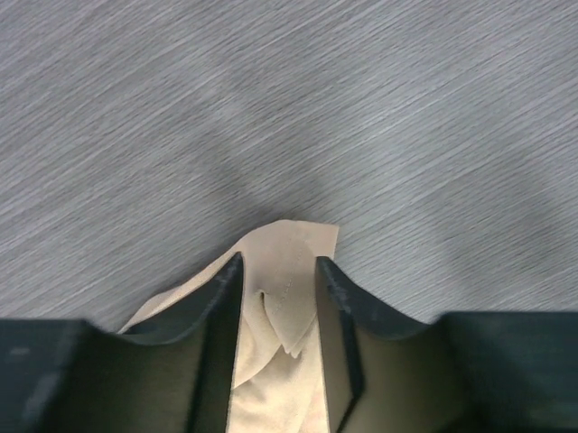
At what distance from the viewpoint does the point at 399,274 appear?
0.218 m

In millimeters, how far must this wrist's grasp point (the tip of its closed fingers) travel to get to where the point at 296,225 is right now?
39

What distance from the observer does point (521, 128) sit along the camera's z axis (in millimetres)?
200

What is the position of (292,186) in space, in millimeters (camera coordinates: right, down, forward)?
(1, -19, 210)

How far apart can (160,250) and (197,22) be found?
135mm

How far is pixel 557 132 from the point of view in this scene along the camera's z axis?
0.200 meters

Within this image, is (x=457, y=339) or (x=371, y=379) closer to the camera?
(x=457, y=339)

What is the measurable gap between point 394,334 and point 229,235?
159mm

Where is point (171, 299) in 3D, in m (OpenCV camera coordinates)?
(-0.072, 0.049, 0.214)

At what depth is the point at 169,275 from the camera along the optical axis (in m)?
0.223

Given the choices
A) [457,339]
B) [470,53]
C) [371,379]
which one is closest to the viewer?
[457,339]

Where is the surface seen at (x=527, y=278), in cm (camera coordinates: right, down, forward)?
(14.6, 3.7, 21.6)

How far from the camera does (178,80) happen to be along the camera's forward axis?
0.202 metres

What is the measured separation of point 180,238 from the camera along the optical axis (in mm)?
218

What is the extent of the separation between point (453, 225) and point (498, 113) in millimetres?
68

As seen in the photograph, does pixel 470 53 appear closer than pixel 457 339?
No

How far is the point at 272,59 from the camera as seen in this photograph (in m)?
0.198

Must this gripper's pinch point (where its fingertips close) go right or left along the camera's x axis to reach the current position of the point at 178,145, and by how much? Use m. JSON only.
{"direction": "left", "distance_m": 0.062}

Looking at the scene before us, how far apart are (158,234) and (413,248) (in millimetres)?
156

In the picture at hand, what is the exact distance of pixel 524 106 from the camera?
198 millimetres

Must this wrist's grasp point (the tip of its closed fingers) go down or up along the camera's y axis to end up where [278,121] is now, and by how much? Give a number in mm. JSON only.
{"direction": "up", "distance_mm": 74}

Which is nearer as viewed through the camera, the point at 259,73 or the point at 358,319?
the point at 358,319

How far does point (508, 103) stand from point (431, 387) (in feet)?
0.674

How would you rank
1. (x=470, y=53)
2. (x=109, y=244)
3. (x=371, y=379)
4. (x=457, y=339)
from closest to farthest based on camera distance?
(x=457, y=339) < (x=371, y=379) < (x=470, y=53) < (x=109, y=244)

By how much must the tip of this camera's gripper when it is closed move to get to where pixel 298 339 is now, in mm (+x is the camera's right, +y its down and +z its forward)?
(7, 40, 19)

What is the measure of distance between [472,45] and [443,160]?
0.064 meters

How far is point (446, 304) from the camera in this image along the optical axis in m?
0.220
